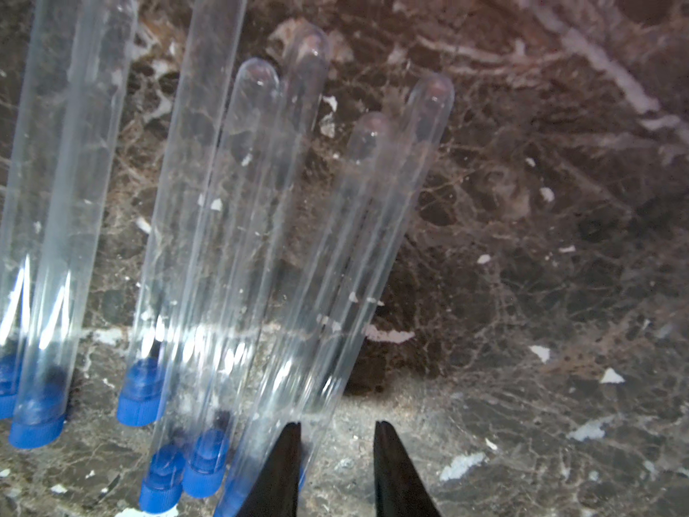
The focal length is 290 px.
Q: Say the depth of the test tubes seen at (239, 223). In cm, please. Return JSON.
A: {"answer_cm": 10.7}
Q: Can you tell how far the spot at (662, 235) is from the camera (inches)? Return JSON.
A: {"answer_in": 4.1}
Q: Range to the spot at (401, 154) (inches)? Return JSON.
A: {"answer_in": 4.0}
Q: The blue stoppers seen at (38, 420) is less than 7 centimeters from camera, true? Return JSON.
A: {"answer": false}
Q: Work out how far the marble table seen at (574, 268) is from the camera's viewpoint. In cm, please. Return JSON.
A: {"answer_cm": 10.7}
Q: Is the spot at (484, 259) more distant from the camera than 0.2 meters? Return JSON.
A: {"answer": false}
